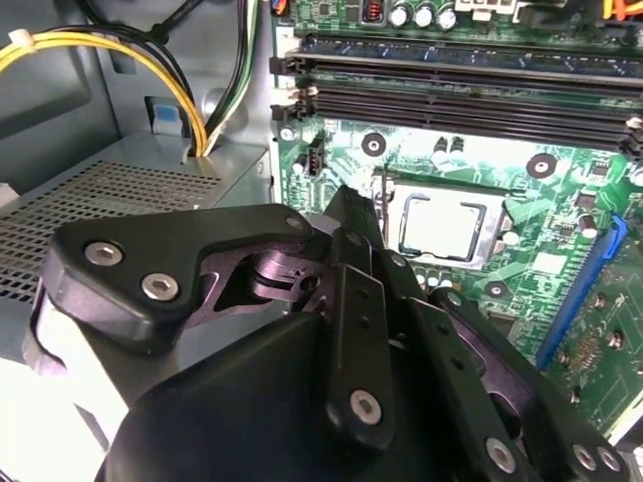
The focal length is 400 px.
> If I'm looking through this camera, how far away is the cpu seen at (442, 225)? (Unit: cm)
Approx. 20.0 centimetres.
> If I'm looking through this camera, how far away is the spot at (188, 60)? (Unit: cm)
Approx. 20.3 centimetres.
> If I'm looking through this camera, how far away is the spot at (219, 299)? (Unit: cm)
Approx. 10.3 centimetres.
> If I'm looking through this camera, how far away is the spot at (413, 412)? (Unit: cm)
Approx. 7.7 centimetres.
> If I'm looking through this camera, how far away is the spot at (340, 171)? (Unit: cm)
Approx. 20.5 centimetres.
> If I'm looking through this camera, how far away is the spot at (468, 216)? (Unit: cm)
Approx. 19.3 centimetres.
